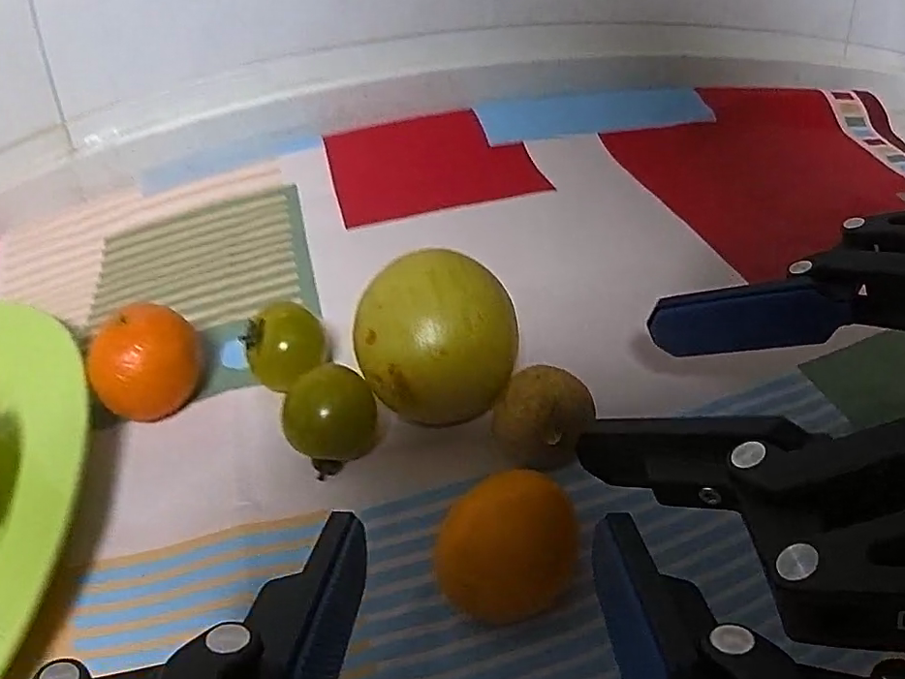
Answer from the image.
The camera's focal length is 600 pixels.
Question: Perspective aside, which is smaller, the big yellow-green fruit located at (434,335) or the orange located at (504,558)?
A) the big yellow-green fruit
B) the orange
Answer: B) the orange

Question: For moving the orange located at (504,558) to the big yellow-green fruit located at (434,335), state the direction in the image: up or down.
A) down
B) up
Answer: B) up

